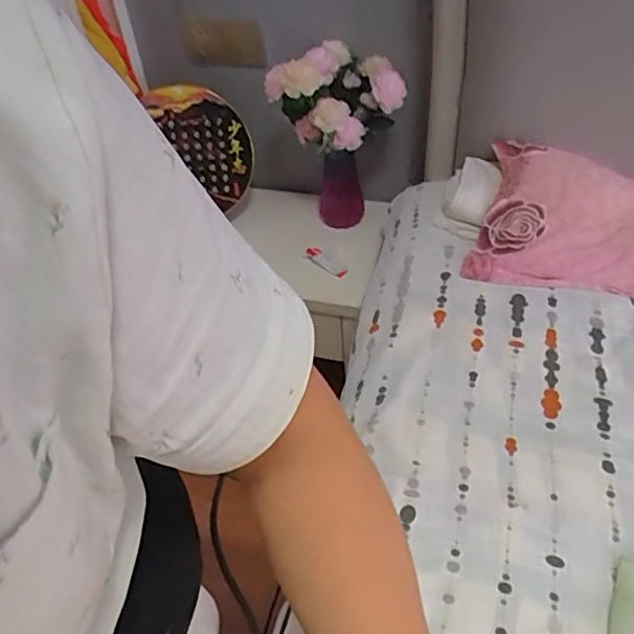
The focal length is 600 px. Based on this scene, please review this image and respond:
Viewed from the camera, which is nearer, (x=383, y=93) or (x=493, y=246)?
(x=493, y=246)

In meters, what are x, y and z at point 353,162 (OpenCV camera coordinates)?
(0.077, -0.329, 1.279)

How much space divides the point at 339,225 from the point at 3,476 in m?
1.234

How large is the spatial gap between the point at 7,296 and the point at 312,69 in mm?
993

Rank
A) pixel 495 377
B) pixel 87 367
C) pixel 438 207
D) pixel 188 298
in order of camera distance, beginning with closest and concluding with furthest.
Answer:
1. pixel 87 367
2. pixel 188 298
3. pixel 495 377
4. pixel 438 207

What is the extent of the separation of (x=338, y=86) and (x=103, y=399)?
106.0cm

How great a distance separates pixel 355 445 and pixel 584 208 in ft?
2.776

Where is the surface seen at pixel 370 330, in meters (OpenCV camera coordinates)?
(0.087, 0.021, 0.963)

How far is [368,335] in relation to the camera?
0.962 meters

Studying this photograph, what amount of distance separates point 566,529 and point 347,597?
0.492 metres

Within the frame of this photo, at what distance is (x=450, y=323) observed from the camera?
933mm

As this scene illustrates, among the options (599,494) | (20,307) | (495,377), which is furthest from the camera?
(495,377)

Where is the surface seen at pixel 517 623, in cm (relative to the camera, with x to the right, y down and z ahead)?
(20.7, 31.7, 62.0)

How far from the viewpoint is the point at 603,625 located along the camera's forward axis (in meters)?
0.615

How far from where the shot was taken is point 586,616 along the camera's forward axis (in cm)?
62.3

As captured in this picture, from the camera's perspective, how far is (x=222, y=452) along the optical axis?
0.916 feet

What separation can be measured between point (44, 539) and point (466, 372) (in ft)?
2.392

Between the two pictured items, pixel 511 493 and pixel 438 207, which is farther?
pixel 438 207

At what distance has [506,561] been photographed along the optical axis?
666mm

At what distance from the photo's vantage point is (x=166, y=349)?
231mm

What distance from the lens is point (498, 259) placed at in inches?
39.40

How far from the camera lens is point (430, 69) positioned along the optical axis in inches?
40.95

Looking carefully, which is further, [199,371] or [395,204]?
[395,204]
